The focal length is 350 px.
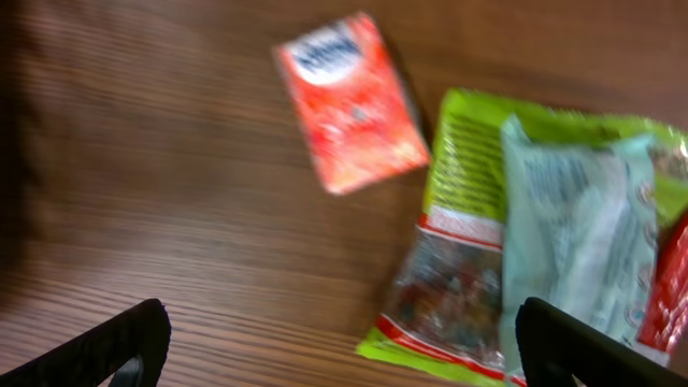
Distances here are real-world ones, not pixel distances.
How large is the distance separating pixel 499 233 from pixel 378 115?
93 mm

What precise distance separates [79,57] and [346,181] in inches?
6.64

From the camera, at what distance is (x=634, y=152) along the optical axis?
0.573ft

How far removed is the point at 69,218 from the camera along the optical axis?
0.716 ft

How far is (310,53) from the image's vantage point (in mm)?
160

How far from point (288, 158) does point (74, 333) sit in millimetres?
197

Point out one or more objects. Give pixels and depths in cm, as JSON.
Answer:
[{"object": "small red packet", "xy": [352, 102], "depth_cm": 16.3}, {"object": "green snack bag", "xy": [462, 237], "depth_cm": 18.7}, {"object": "pale blue packet", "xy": [576, 232], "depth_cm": 16.0}]

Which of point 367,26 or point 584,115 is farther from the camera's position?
point 584,115

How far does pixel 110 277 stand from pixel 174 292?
0.143ft

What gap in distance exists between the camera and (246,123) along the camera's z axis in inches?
7.88

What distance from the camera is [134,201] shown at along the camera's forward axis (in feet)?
0.702

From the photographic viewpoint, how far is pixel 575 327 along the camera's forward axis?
7.4 centimetres

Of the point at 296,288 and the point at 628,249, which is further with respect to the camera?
the point at 296,288

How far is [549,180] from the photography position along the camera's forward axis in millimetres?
160

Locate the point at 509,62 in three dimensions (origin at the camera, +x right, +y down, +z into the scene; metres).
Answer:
(0.089, -0.071, 0.188)

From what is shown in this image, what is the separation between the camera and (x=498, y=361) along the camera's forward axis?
202mm

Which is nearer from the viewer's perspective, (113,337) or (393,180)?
(113,337)

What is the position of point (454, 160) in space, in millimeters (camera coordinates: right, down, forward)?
(58, -18, 185)
